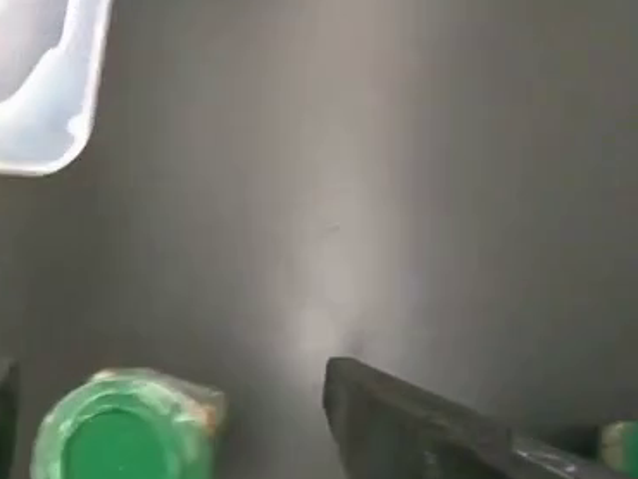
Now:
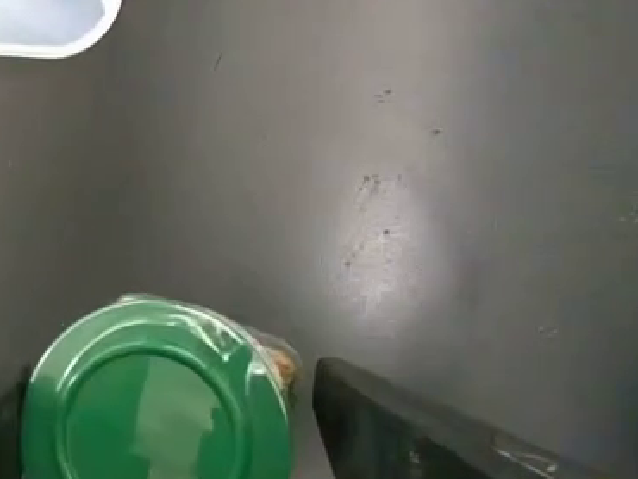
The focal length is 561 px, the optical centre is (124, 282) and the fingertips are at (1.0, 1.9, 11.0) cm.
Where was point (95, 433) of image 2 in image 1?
[90, 465]
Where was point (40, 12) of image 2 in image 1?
[26, 144]
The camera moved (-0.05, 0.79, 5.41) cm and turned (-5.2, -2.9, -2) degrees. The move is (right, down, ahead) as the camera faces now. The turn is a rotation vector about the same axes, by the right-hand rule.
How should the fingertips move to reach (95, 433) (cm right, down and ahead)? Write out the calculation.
Same point in image 1: (90, 465)
Lens distortion: small
Without the rotation = (90, 465) rotated by (5.2, 2.9, 2) degrees = (114, 409)
Shift in y = 409 - 433 = -24 px
Pixels from centre = 409 - 282 = 127 px
Depth = (focal length * move down - pixels from centre * move ahead) / shift = (561 * 0.79 - 127 * 5.41) / (-24) = (443.19 - 687.07) / (-24) = -243.88 / (-24) = 10.2 cm
Right of the camera = (x - centre x) * depth / focal length = (95 - 124) * 10.2 / 561 = -0.5 cm
Down from the camera = (y - centre y) * depth / focal length = (433 - 282) * 10.2 / 561 = 2.7 cm
Offset = (right, down, depth) - fingertips = (-0.5, 2.7, 10.2) - (1.0, 1.9, 11.0) = (-1.5, 0.8, -0.8) cm
If I closed now, would that point be between the fingertips? yes
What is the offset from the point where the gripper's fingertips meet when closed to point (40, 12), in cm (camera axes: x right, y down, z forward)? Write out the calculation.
Same point in image 1: (26, 144)
Lens distortion: small
Without the rotation = (26, 144) rotated by (5.2, 2.9, 2) degrees = (59, 87)
Shift in y = 87 - 12 = 75 px
Pixels from centre = 87 - 282 = -195 px
Depth = (focal length * move down - pixels from centre * move ahead) / shift = (561 * 0.79 - (-195) * 5.41) / 75 = (443.19 - (-1054.95)) / 75 = 1498.14 / 75 = 20.0 cm
Right of the camera = (x - centre x) * depth / focal length = (40 - 124) * 20.0 / 561 = -3.0 cm
Down from the camera = (y - centre y) * depth / focal length = (12 - 282) * 20.0 / 561 = -9.6 cm
Offset = (right, down, depth) - fingertips = (-3.0, -9.6, 20.0) - (1.0, 1.9, 11.0) = (-4.0, -11.5, 9.0) cm
If I closed now, would that point be between the fingertips? no
